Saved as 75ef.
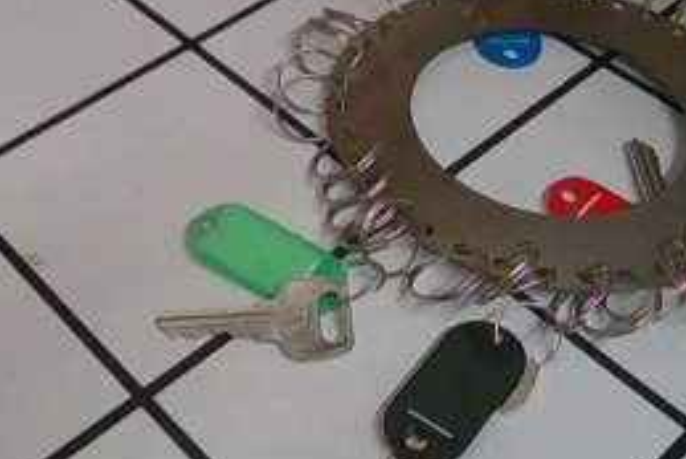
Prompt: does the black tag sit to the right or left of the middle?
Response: Right

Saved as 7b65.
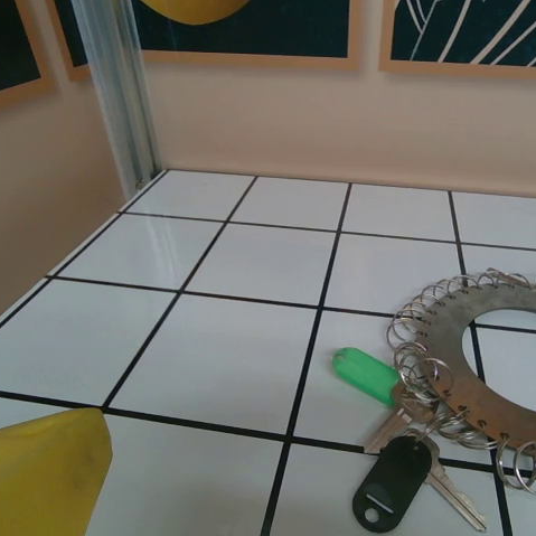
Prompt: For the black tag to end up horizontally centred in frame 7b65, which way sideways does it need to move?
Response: Left

